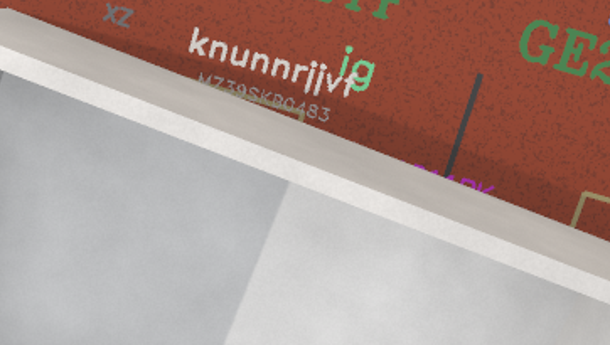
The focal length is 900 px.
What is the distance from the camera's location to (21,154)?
31.1 centimetres

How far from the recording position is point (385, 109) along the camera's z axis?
31.2cm

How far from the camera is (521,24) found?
30.7cm

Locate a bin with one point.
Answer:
[218, 324]

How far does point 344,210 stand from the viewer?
1.039 ft

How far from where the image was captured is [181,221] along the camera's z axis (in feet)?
1.039
